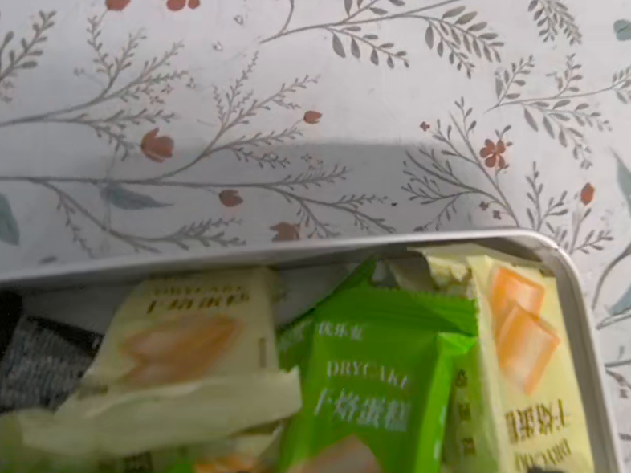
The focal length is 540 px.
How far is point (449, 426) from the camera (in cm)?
14.5
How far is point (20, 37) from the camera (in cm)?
19.2
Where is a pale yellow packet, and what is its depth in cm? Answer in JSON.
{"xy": [191, 326], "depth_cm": 14.7}
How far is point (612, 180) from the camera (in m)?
0.249
